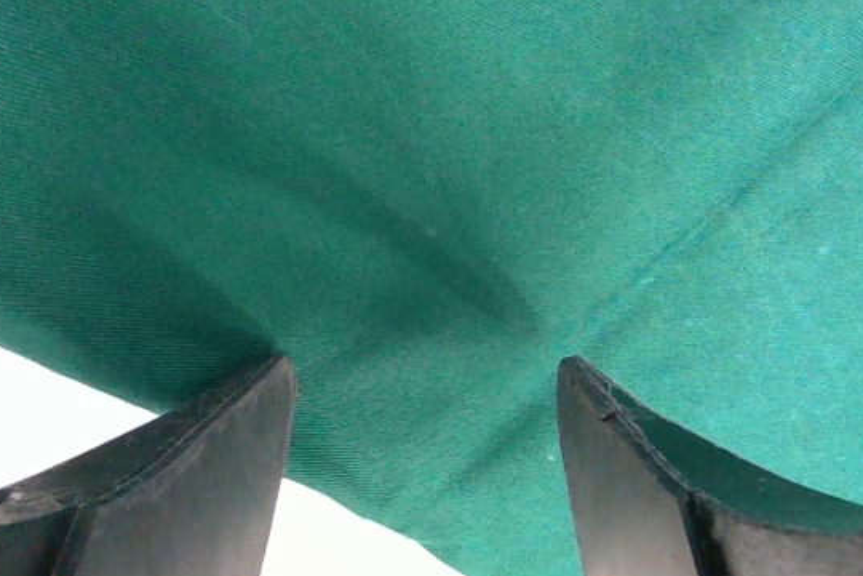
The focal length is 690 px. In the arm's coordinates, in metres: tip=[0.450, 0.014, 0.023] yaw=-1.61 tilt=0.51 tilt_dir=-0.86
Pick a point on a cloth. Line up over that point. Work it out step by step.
Cloth: at (437, 143)
Where the gripper would land: (408, 344)
Error right in the image: about 0.008 m
Error up in the image: about 0.046 m
Image right, in the arm's axes = (cos(yaw), sin(yaw)) = (cos(-1.61), sin(-1.61)) = (-0.039, -0.999)
Image up, in the arm's axes = (-sin(yaw), cos(yaw)) = (0.999, -0.039)
Move = error right * image right + error up * image up = 0.008 * (-0.039, -0.999) + 0.046 * (0.999, -0.039) = (0.046, -0.010) m
Target = tip + move = (0.450, 0.014) + (0.046, -0.010) = (0.496, 0.004) m
Distance to move = sqrt(0.046^2 + (-0.010)^2) = 0.047 m
Lined up to begin with (within 0.02 m)? 0.047 >= 0.02, so no
